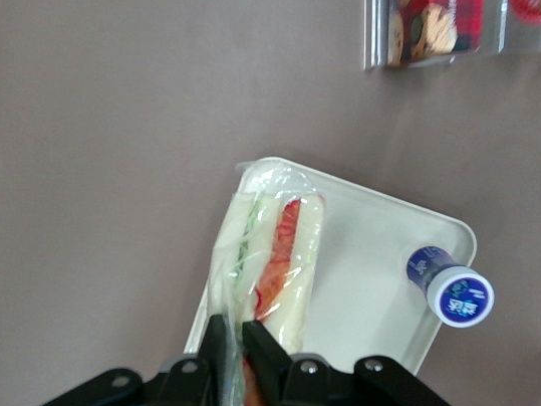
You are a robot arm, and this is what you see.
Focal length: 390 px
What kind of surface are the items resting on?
A plain grey-brown surface
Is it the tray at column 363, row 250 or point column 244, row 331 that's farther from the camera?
The tray at column 363, row 250
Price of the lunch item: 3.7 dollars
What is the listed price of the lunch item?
3.7 dollars
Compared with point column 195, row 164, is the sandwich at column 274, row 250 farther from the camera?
No
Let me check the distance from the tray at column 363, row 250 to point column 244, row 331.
312 mm
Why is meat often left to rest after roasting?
Resting helps the meat keep its juices when it is cut.
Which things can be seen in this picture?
A wrapped sandwich, a white tray, a small blue and white bottle, part of a clear package with a cookie picture, and black gripper fingers.
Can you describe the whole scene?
A robot gripper with black fingers is at a wrapped sandwich that lies on a white tray. A small bottle with a white and blue cap lies at the tray's right side. In the upper right corner, part of a clear plastic package with a picture of cookies is visible on the plain surface.
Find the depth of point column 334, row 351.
459 mm
